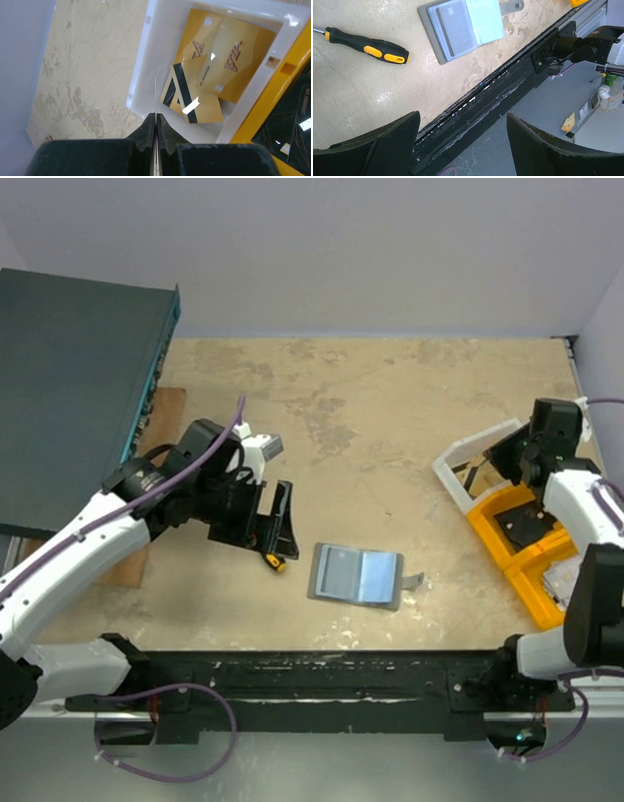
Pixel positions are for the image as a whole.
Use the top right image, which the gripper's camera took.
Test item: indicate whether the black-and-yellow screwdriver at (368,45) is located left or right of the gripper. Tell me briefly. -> I'd say left.
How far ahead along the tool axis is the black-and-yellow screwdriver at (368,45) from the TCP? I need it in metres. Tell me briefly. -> 0.108 metres along the approach axis.
